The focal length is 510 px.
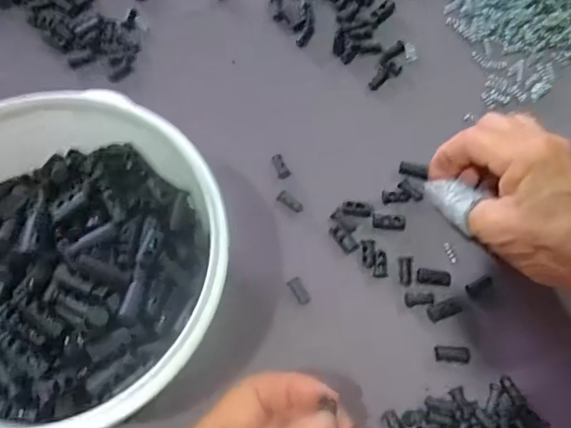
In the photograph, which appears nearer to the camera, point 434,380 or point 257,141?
point 434,380

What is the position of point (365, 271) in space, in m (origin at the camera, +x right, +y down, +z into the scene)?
(0.048, 0.034, 0.309)

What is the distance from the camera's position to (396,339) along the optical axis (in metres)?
0.301

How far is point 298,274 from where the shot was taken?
12.23 inches

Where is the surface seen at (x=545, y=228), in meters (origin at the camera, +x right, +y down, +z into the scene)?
(0.128, 0.007, 0.253)

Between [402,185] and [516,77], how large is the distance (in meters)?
0.120

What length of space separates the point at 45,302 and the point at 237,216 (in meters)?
0.122

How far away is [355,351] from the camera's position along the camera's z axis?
0.987 feet

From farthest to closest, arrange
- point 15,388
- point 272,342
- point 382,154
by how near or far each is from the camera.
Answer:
point 382,154, point 272,342, point 15,388

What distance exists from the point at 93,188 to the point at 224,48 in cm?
15.7

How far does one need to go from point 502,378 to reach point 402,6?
0.264m

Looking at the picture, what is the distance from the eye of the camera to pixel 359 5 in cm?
37.4

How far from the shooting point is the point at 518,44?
0.367 metres

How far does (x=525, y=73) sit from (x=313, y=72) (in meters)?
0.149

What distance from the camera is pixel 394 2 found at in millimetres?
377

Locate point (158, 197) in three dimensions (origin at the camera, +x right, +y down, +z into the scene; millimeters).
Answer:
(-71, -9, 287)

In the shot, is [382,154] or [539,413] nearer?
[539,413]

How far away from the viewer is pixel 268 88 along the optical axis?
35.3cm

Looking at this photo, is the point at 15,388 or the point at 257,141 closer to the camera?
the point at 15,388

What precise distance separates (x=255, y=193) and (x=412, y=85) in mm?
136

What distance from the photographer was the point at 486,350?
0.296 meters

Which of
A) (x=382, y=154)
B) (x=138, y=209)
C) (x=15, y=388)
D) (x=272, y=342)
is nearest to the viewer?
(x=15, y=388)

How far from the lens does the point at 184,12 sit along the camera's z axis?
1.227ft
